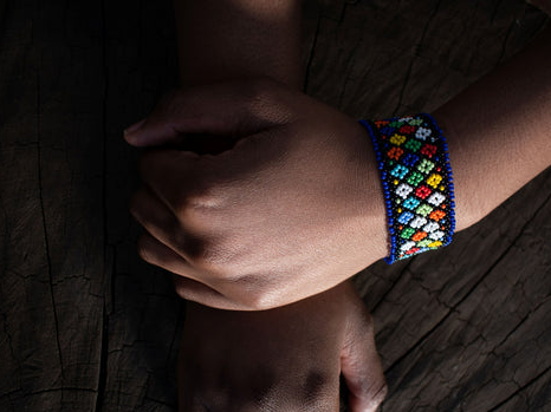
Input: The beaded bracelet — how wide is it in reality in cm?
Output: It measures about 2.8 cm.
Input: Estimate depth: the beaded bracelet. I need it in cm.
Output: It's 30.2 cm away.
